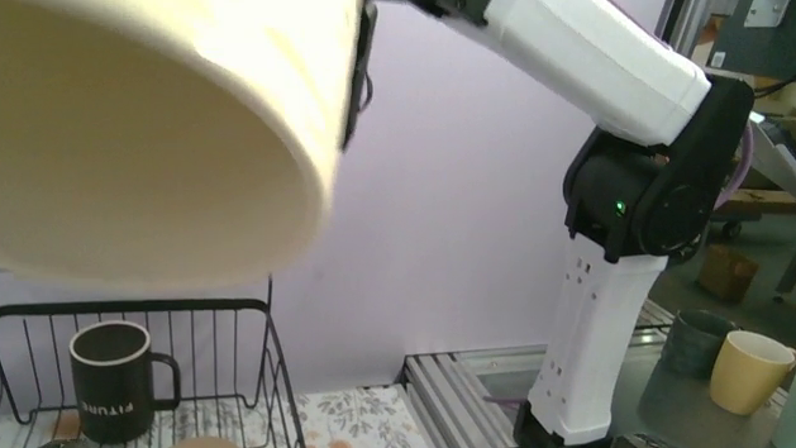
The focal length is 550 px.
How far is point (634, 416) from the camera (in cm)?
77.0
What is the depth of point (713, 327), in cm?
86.0
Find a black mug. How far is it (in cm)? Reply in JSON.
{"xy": [111, 379], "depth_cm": 56.9}
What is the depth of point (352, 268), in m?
0.766
